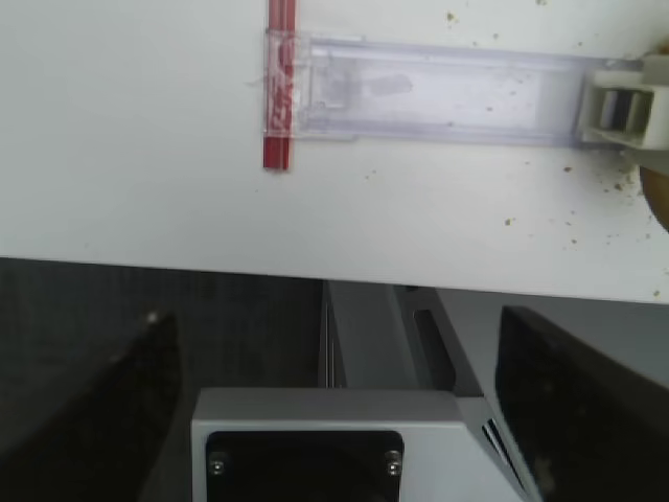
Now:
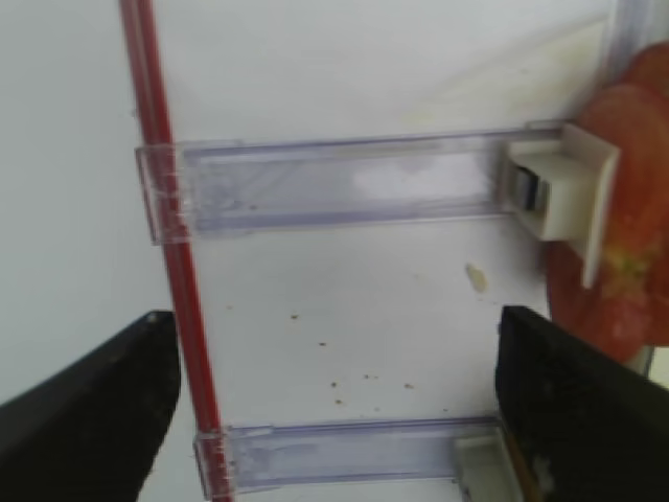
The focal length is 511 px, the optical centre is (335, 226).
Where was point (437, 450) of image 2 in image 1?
[553, 107]
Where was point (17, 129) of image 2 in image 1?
out of view
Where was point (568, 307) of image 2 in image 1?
out of view
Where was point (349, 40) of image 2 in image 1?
out of view
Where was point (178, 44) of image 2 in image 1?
out of view
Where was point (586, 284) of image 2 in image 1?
out of view
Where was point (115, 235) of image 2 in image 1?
out of view
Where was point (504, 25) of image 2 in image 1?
out of view
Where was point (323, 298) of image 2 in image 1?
out of view
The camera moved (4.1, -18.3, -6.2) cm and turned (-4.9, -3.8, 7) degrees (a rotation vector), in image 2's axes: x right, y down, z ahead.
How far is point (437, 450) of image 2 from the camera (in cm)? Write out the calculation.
Match in image 1: (553, 107)
Lens distortion: small
Without the rotation = (553, 107) rotated by (4.9, 3.8, -7) degrees = (581, 26)
Disparity in y = 26 − 450 = -424 px
Pixels from centre = 26 − 226 = -200 px
Depth = (focal length × move down − pixels from centre × move ahead) ÷ disparity = (511 × (-18.3) − (-200) × (-6.2)) ÷ (-424) = (-9351.3 − 1240) ÷ (-424) = -10591.3 ÷ (-424) = 25.0 cm
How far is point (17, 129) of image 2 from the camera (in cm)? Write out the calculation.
Match in image 1: out of view, so can't triangulate
Depth by eye ≈ 19.0 cm
